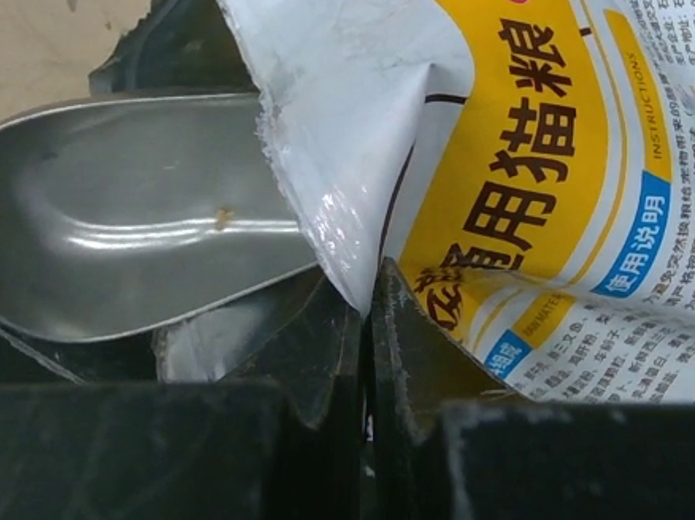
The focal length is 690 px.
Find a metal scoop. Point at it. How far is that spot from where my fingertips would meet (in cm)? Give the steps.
Where the fingertips would meet: pixel (364, 308), depth: about 14.8 cm
Metal scoop: pixel (115, 219), depth: about 20.4 cm
Ahead = object depth - fingertip depth = 20.4 - 14.8 = 5.6 cm
Right of the fingertips: about -7.5 cm
Down from the fingertips: about -1.6 cm
Straight-line distance = sqrt(ahead^2 + right^2 + down^2) = sqrt(5.6^2 + (-7.5)^2 + (-1.6)^2) = 9.5 cm
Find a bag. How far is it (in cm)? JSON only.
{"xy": [581, 0], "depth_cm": 16.6}
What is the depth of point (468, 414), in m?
0.034
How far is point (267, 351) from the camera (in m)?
0.093
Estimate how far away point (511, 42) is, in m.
0.155
